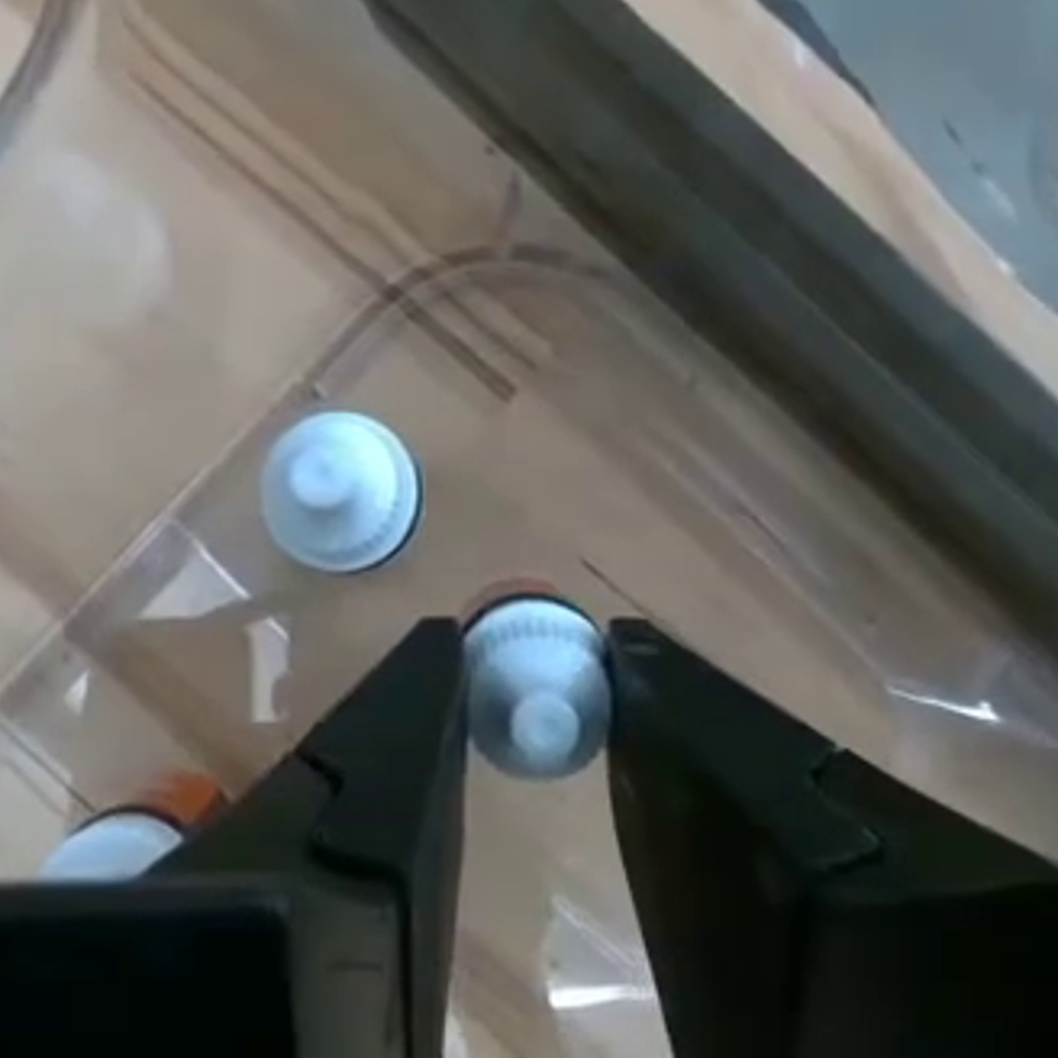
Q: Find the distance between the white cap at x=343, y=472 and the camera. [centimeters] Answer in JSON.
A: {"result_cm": 10.3}
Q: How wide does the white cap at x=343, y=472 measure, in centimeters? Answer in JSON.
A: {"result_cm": 1.7}
